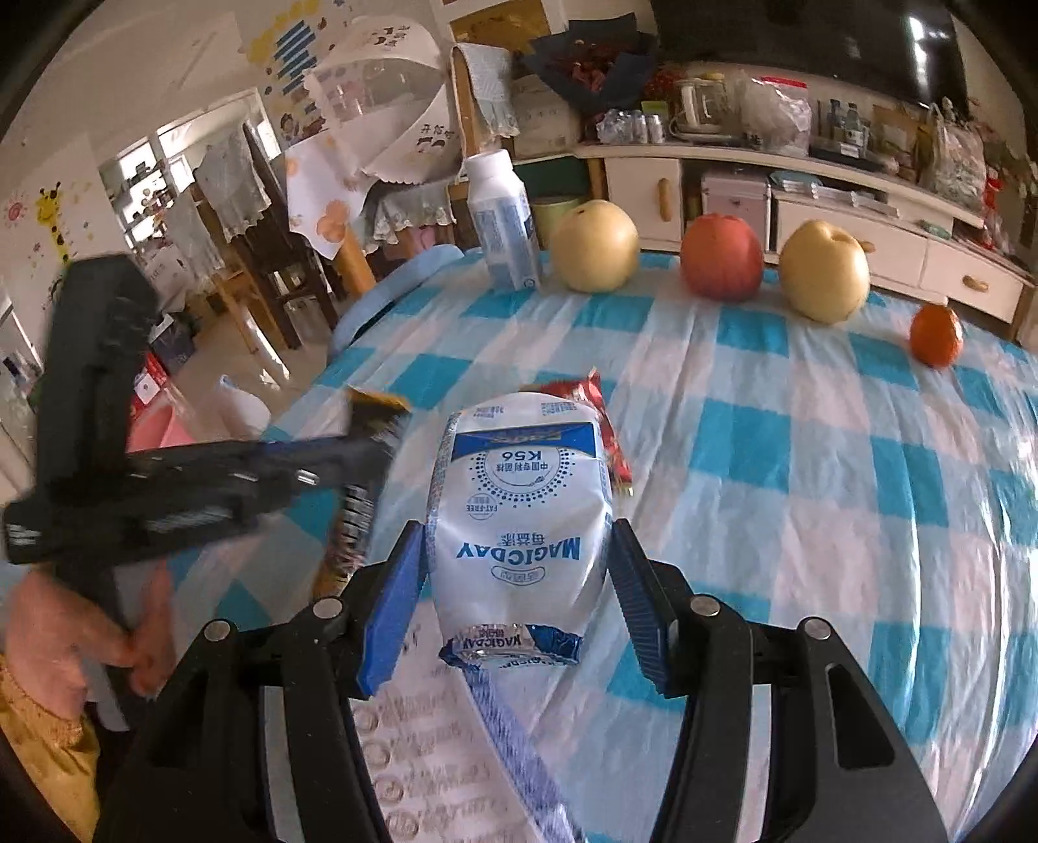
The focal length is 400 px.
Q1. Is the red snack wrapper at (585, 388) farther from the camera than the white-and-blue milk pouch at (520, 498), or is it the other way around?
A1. The red snack wrapper

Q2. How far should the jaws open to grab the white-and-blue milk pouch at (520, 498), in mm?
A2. 52 millimetres

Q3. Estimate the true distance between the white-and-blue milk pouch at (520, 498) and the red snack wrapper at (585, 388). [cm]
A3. 11 centimetres

